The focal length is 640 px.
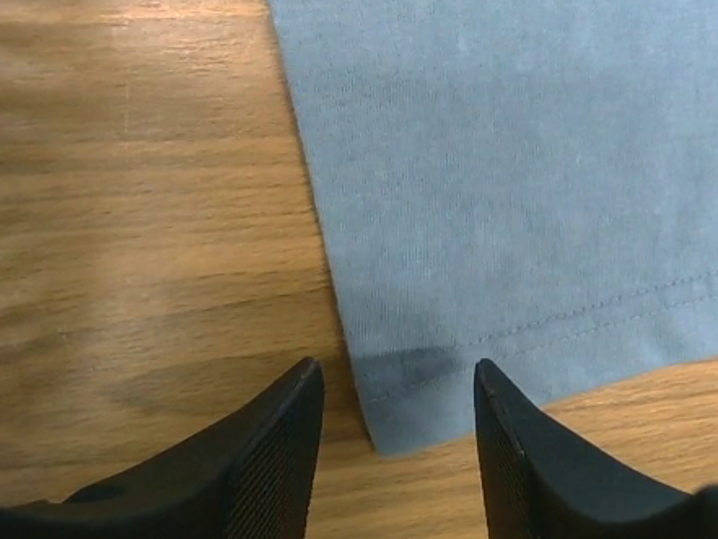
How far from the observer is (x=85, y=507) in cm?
7.0

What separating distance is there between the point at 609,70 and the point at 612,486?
10.8 centimetres

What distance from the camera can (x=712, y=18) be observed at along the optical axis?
14.7 cm

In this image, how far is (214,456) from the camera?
91 mm

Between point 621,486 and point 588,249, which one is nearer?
point 621,486

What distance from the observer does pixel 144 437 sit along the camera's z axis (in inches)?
6.15

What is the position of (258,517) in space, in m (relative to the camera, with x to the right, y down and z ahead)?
(-0.014, 0.034, 0.087)

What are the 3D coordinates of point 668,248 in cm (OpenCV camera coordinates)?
(8.1, -0.6, 16.1)

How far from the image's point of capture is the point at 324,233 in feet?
0.490

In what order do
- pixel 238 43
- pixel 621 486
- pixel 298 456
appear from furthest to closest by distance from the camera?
pixel 238 43 > pixel 298 456 > pixel 621 486

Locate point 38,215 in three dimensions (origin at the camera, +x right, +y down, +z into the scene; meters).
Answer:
(-0.067, -0.011, 0.141)

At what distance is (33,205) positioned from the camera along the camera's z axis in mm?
141

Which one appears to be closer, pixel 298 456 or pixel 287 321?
pixel 298 456

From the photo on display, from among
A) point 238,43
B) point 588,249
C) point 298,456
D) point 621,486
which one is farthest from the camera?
point 588,249

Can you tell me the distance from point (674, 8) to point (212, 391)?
5.62 inches

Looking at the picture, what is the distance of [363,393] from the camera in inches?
6.31

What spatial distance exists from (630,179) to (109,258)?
0.408 feet

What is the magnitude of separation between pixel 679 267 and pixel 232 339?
0.117 meters

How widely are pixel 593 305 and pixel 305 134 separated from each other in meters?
0.085

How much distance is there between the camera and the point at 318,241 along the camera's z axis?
15.0 cm

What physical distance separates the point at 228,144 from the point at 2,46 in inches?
1.80

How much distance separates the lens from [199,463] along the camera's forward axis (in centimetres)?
8.9

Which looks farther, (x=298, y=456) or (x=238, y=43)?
(x=238, y=43)
